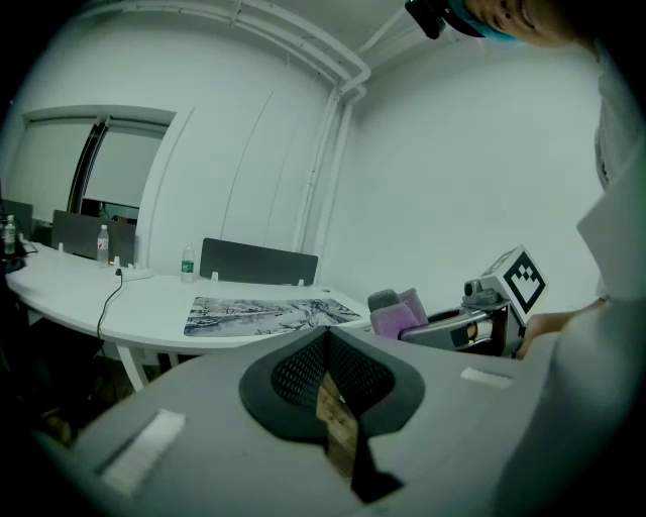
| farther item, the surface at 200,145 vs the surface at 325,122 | The surface at 325,122. |
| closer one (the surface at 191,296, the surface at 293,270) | The surface at 191,296. |
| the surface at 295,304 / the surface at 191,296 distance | 51.6 centimetres. |
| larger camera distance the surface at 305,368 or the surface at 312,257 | The surface at 312,257. |
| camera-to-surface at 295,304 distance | 79.8 centimetres. |
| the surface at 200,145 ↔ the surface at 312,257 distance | 112.9 centimetres. |
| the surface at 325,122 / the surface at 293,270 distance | 135.9 centimetres. |
